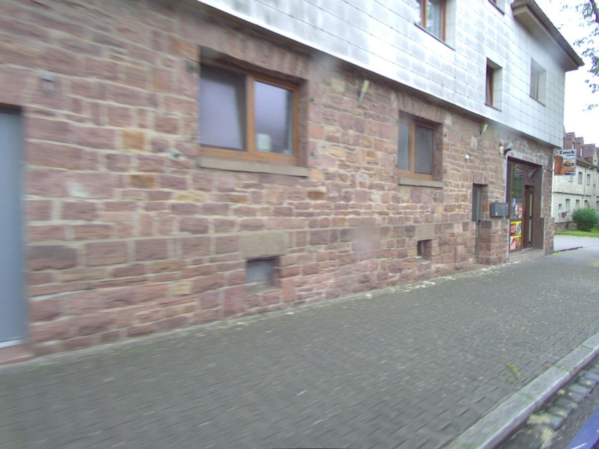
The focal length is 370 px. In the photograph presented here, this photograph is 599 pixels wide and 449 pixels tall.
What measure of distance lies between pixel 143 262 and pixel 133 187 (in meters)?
0.73

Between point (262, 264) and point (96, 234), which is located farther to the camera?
point (262, 264)

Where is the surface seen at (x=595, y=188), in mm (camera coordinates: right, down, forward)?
(31877, -3766, 38653)

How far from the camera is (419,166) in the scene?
7.68m

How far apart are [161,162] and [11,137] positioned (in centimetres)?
125

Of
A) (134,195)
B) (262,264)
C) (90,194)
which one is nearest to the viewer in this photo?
(90,194)

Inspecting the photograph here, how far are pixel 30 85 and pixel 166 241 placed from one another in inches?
68.9

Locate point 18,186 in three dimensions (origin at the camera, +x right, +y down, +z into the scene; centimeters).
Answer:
(-248, -33, 339)

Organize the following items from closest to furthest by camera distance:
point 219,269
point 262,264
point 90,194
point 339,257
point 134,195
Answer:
point 90,194, point 134,195, point 219,269, point 262,264, point 339,257

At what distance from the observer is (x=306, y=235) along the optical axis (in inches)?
206

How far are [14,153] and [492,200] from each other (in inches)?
388

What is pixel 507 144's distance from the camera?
10.1 metres

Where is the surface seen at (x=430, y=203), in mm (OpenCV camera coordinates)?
(2725, -420, 7582)

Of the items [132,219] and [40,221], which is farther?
[132,219]

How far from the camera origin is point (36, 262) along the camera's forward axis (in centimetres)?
324

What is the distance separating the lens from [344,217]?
19.4ft

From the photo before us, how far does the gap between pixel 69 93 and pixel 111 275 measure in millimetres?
1650

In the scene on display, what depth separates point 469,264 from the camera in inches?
341

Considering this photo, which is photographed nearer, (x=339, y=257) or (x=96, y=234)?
(x=96, y=234)

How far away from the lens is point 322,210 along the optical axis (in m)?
5.58

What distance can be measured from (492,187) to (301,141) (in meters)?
6.57

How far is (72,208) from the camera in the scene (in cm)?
348

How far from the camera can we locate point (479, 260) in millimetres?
9712
